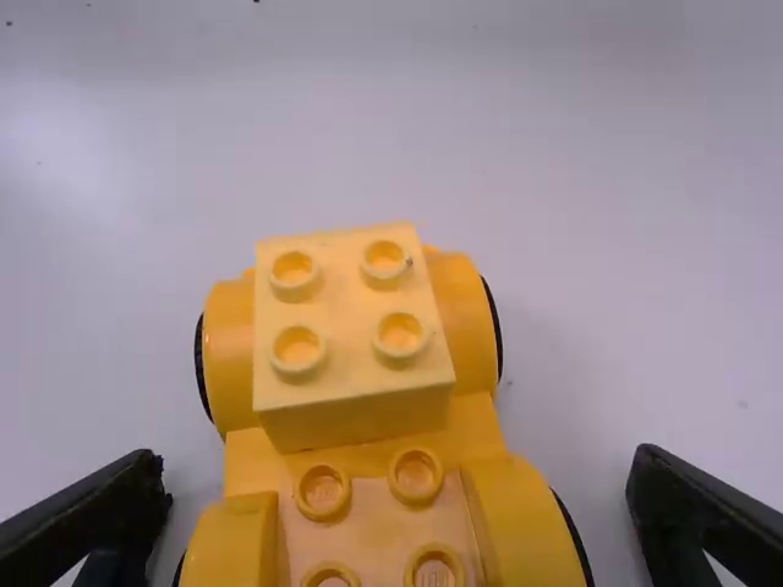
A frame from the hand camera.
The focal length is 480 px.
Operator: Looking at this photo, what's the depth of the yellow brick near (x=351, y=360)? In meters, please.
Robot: 0.079 m
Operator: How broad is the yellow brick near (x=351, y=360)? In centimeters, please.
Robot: 3.2 cm
